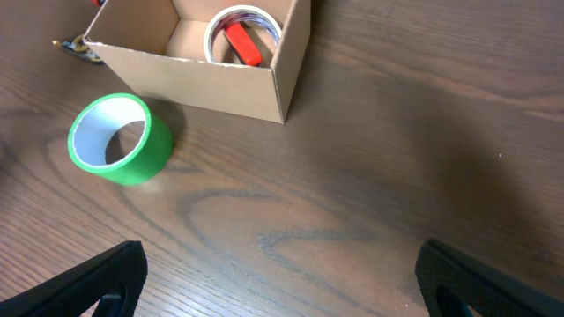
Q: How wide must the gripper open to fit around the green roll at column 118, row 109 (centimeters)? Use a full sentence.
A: The green roll at column 118, row 109 measures 9.9 cm across.
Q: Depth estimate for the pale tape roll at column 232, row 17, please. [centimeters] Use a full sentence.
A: The camera is separated from the pale tape roll at column 232, row 17 by 32.6 cm.
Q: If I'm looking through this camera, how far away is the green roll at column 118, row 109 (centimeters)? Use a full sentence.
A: The distance between the lens and the green roll at column 118, row 109 is 31.9 cm.
